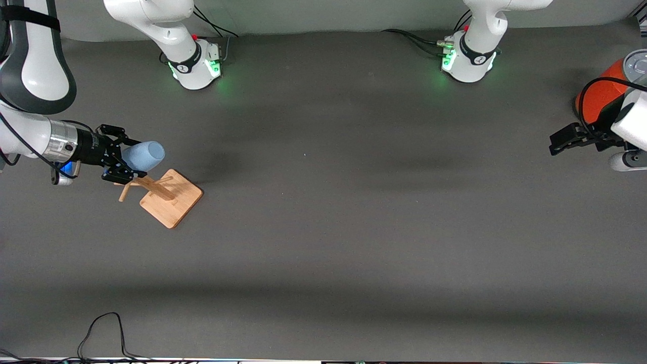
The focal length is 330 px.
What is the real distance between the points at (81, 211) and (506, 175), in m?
1.430
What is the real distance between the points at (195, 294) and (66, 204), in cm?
57.1
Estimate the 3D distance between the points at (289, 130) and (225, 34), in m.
0.532
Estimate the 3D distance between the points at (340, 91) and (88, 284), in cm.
105.0
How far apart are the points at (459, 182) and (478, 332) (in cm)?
45.1
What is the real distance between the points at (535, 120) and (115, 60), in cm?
161.9
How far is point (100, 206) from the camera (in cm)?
111.8
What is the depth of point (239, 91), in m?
1.254
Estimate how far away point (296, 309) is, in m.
0.977
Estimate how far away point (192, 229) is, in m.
1.069
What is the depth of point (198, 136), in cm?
119.5
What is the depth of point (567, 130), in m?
0.577
